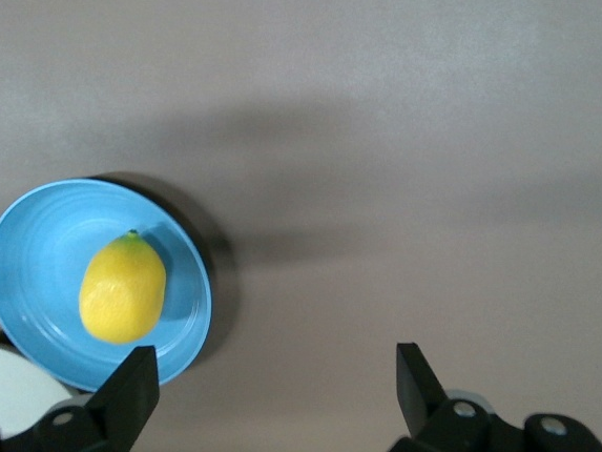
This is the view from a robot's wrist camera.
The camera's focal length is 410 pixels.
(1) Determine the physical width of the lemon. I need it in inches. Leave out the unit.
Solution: 3.0
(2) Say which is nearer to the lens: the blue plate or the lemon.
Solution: lemon
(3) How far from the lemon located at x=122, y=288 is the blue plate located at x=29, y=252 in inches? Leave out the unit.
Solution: 4.7
